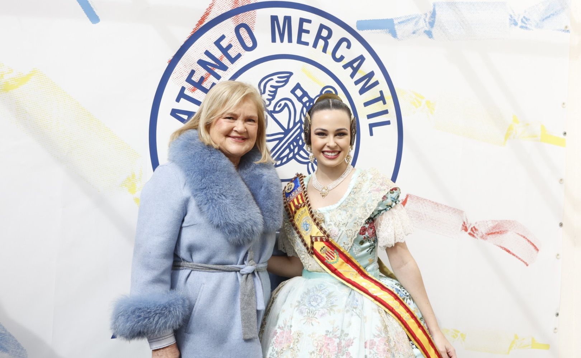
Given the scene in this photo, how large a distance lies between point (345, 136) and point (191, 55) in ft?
2.30

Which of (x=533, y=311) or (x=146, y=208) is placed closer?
(x=146, y=208)

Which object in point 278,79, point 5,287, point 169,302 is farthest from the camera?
point 278,79

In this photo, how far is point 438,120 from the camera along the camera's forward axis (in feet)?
7.40

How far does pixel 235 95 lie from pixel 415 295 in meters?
0.84

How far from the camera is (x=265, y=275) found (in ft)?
5.06

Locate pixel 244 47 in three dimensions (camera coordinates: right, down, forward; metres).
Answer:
(-0.18, -0.51, 1.97)

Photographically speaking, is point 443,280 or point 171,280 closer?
point 171,280

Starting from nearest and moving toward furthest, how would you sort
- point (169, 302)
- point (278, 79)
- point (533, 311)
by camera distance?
point (169, 302)
point (278, 79)
point (533, 311)

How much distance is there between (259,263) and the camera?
1512mm

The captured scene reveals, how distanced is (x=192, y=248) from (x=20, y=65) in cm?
92

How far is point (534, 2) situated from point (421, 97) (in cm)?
73

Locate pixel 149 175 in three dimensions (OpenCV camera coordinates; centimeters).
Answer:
(-52, -1, 187)

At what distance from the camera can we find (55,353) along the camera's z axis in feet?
5.78

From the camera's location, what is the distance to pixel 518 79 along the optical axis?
7.71 feet

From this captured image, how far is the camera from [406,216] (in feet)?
5.21

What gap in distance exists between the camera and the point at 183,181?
1.37 m

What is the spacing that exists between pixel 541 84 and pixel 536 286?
957mm

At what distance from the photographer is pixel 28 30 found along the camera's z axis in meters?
1.70

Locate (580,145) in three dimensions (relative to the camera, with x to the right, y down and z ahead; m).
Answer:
(1.38, -0.16, 2.39)

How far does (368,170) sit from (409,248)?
73 centimetres

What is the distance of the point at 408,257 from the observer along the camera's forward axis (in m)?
1.60

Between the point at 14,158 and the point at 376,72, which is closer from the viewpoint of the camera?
the point at 14,158
